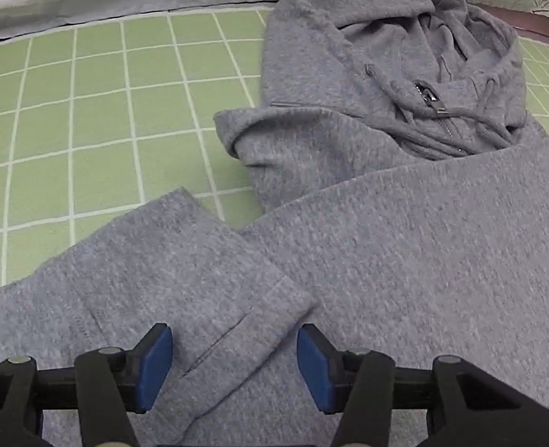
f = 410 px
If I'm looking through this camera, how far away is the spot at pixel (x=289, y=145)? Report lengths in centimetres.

About 18.3 cm.

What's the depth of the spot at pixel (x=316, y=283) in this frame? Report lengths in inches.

About 6.4 in.

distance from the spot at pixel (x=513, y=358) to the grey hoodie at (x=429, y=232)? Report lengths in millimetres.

~73 mm

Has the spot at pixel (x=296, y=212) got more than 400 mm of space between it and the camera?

no

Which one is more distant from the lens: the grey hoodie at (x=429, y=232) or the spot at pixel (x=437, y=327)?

My answer is the grey hoodie at (x=429, y=232).

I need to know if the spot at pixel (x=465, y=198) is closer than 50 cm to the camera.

yes

